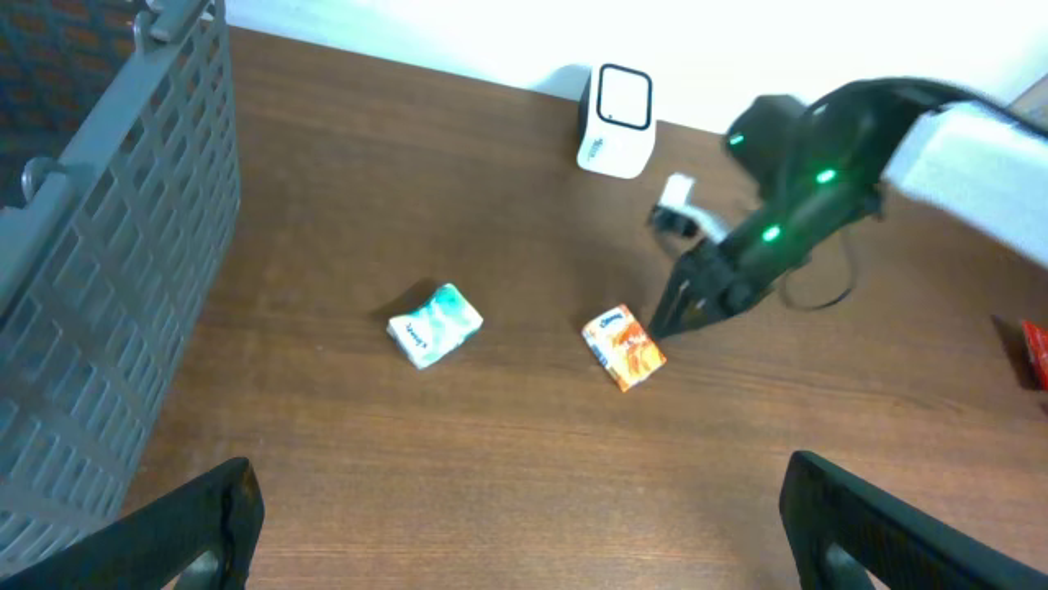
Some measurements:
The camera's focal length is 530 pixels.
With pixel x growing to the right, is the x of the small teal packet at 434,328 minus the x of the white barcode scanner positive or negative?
Negative
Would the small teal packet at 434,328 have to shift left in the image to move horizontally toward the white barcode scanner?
No
